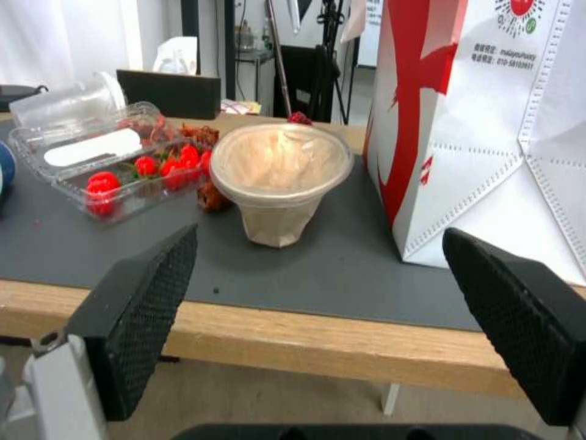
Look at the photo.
Measured from the camera, the spot at (x=315, y=398) is 108 centimeters away.
From the viewpoint of this photo, the spot at (x=187, y=87) is 73 centimeters away.
From where the picture was taken, the spot at (x=66, y=98) is about 51 centimeters away.
Measured point to point, the spot at (x=197, y=20) and the spot at (x=308, y=209) are 81 centimeters apart.
As the crow flies, the spot at (x=66, y=98) to the spot at (x=454, y=311) is 63 centimeters.
Measured point to point, the spot at (x=315, y=398) and the spot at (x=187, y=87) are 88 centimeters apart.
